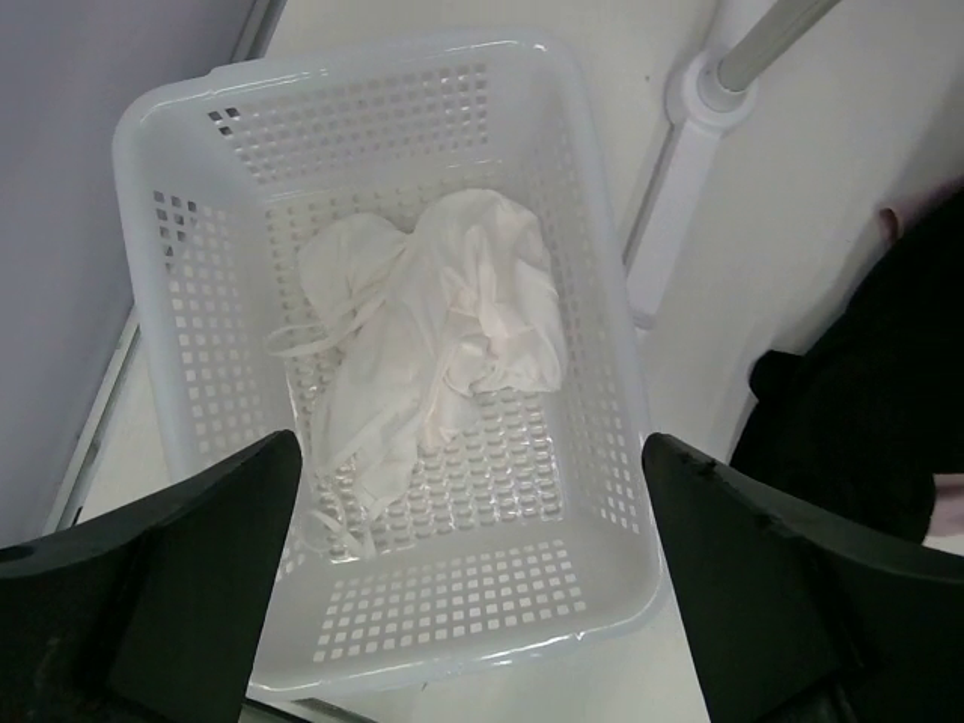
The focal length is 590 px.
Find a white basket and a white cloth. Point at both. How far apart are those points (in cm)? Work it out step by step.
White basket: pixel (520, 550), depth: about 40.6 cm
White cloth: pixel (440, 315), depth: about 37.9 cm
Difference in the image plane: about 16.9 cm
Depth difference = 40.6 - 37.9 = 2.7 cm
Distance = sqrt(difference in the image plane^2 + depth difference^2) = sqrt(16.9^2 + 2.7^2) = 17.1 cm
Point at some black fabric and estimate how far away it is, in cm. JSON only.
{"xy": [854, 422], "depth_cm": 38.8}
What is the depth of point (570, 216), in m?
0.349
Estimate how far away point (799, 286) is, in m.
0.432
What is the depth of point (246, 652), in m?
0.113
